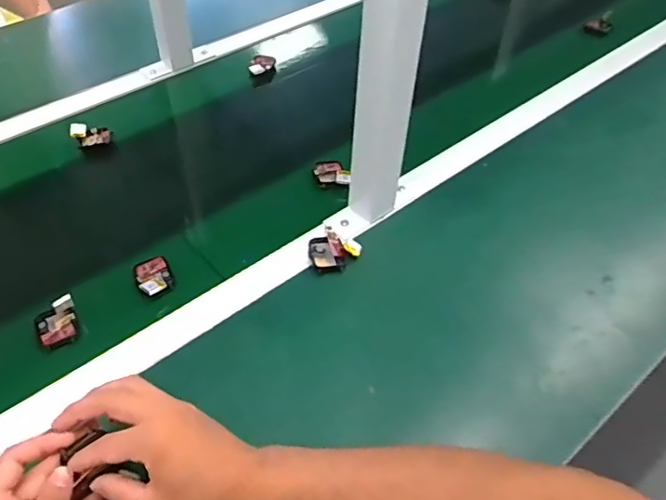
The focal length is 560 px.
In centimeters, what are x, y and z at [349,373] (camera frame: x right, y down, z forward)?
(1.6, 12.2, 55.9)

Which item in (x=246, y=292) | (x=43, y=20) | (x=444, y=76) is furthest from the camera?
(x=444, y=76)

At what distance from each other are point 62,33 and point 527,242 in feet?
7.261

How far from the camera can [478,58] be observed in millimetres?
1825

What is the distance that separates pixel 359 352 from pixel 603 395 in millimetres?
218

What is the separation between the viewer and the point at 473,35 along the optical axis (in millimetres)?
1777

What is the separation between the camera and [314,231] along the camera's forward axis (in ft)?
2.012

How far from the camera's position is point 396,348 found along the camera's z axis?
0.570 meters

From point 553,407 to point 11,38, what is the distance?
1.089 m

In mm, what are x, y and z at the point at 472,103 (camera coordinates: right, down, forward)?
(398, -420, 1646)

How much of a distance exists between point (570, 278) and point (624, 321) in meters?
0.066

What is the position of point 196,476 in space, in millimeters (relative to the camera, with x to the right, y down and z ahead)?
(-95, 158, 388)

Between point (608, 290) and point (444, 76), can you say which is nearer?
point (608, 290)

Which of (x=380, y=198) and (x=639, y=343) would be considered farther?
(x=380, y=198)

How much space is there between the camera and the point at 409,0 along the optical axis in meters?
0.481

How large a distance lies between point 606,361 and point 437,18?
1.549 meters

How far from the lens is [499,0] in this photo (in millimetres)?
1605

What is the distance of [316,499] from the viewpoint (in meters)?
0.398

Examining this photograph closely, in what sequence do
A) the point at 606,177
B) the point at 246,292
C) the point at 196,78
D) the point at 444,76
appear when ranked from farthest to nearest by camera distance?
the point at 444,76 > the point at 196,78 > the point at 606,177 > the point at 246,292

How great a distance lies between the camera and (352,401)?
0.548 meters

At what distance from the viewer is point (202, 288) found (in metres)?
0.595

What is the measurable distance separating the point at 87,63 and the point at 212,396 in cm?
216.6

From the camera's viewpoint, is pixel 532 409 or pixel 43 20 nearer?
pixel 532 409
